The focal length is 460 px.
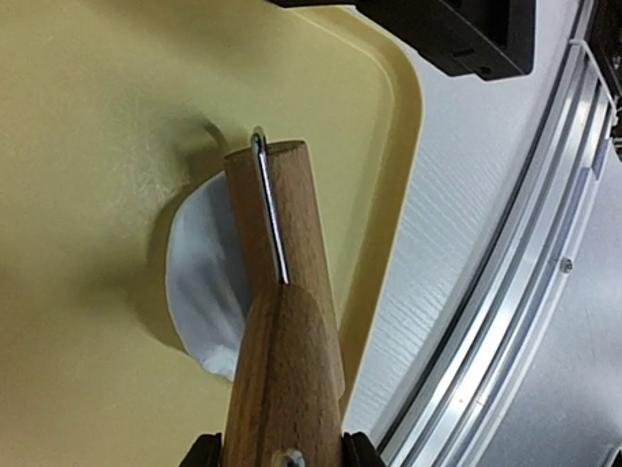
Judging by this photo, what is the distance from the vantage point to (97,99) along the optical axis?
0.484ft

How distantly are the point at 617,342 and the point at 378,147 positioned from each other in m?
0.400

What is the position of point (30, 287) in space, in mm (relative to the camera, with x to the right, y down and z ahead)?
(-99, 20, 142)

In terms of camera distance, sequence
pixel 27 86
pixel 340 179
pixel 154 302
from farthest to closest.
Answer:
pixel 340 179 → pixel 154 302 → pixel 27 86

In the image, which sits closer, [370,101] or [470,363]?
[370,101]

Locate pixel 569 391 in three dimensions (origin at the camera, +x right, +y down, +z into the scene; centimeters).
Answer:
(23.6, 14.5, 36.1)

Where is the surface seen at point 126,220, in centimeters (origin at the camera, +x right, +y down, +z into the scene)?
(-6.7, -0.4, 15.9)

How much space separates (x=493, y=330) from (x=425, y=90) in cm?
15.4

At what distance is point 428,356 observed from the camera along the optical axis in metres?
0.258

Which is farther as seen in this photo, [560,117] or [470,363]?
[560,117]

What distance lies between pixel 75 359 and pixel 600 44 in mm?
440

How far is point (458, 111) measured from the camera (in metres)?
0.251

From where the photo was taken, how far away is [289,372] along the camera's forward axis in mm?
97

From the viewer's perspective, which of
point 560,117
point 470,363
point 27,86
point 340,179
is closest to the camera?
point 27,86

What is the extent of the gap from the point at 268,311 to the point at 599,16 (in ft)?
1.328

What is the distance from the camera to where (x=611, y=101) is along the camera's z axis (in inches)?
14.18

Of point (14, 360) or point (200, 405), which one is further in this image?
point (200, 405)

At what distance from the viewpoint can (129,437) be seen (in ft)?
0.548

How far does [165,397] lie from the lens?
17.4cm

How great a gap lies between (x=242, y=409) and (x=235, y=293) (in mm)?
83

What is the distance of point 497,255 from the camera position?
0.907 ft

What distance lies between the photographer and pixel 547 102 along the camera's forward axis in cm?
30.6

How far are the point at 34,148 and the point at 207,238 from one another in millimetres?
70
